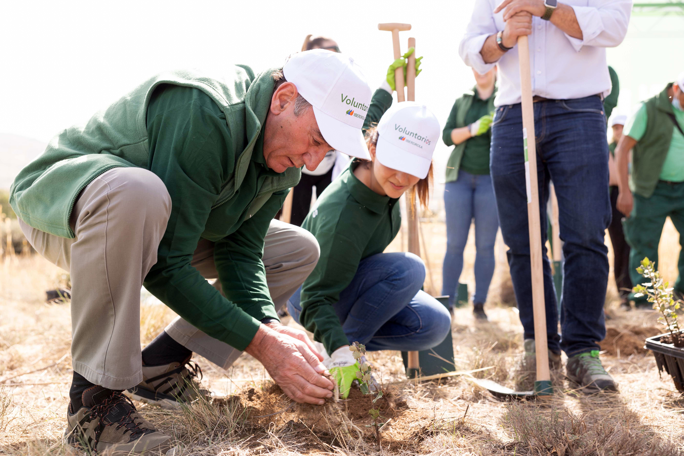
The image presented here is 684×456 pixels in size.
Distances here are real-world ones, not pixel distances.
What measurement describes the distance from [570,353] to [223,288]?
1.60 m

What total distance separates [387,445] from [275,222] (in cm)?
111

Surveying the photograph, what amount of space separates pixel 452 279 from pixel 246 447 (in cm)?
272

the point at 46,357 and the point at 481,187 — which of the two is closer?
the point at 46,357

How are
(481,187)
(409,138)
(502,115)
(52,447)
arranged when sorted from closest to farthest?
(52,447)
(409,138)
(502,115)
(481,187)

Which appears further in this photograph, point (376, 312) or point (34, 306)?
point (34, 306)

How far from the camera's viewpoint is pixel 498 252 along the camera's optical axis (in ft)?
22.0

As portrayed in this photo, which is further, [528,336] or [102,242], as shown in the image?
[528,336]

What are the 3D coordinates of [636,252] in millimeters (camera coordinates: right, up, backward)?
(2577, -212, -4445)

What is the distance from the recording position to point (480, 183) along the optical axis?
3.97 m

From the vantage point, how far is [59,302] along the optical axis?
4.31 m

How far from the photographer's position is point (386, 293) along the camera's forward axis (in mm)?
2209

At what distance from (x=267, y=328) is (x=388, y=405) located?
0.57 m

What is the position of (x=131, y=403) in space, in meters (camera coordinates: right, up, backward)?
(-0.65, -0.54, -1.57)

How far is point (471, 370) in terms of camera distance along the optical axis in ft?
8.23

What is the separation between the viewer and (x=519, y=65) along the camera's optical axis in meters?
2.43

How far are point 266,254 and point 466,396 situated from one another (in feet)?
3.48

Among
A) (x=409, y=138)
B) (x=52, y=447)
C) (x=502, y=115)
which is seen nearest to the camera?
(x=52, y=447)

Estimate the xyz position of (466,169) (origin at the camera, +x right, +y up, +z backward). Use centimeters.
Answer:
(97, 46, -397)

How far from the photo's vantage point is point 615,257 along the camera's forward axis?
5.06 meters

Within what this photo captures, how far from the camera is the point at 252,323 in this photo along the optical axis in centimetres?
152

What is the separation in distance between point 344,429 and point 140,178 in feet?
3.20

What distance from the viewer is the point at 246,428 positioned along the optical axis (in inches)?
65.5
